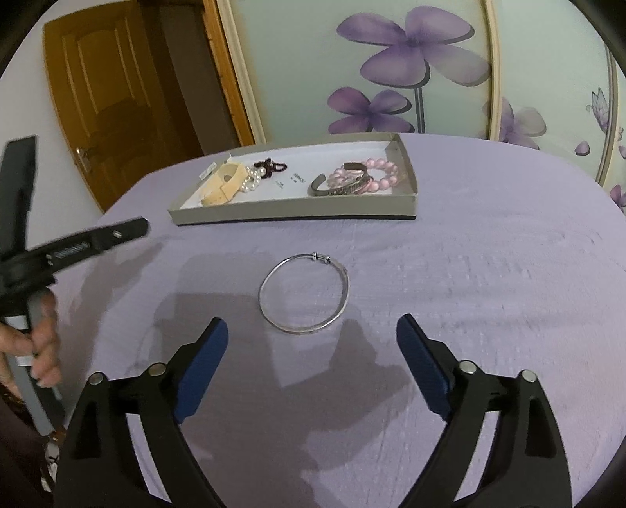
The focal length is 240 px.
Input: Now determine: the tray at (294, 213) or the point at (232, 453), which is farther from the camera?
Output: The tray at (294, 213) is the more distant one.
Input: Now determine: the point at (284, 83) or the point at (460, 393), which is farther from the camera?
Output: The point at (284, 83) is the more distant one.
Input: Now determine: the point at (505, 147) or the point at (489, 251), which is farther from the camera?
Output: The point at (505, 147) is the more distant one.
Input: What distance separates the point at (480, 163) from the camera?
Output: Depth: 0.276 metres.
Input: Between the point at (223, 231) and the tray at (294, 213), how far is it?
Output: approx 0.083 metres
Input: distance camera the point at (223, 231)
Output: Close to 0.253 metres.
